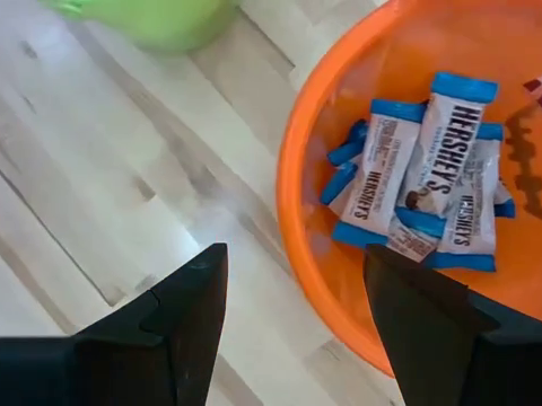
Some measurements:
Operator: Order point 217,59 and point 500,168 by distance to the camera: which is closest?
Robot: point 500,168
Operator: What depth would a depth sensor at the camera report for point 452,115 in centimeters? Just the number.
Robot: 20.8
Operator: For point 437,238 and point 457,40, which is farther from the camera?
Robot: point 437,238
